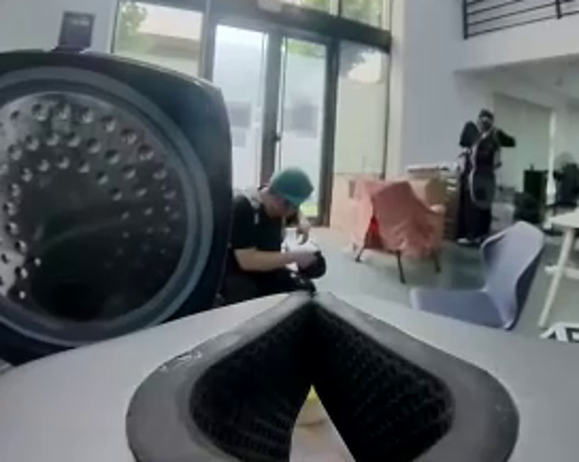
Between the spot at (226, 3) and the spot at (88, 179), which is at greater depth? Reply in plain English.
Measured from the camera, the farther of the spot at (226, 3) and the spot at (88, 179) is the spot at (226, 3).

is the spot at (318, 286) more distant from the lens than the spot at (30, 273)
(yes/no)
yes

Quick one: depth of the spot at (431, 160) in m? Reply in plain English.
The range from the camera to the spot at (431, 160) is 4.44 metres.

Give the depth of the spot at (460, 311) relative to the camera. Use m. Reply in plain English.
In this image, the depth of the spot at (460, 311) is roughly 1.37 metres.

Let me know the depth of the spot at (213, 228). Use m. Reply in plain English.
Along the camera's viewing axis, the spot at (213, 228) is 0.27 metres out.

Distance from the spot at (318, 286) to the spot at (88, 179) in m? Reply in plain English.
The 3D distance between the spot at (88, 179) and the spot at (318, 286) comes to 2.43 metres.

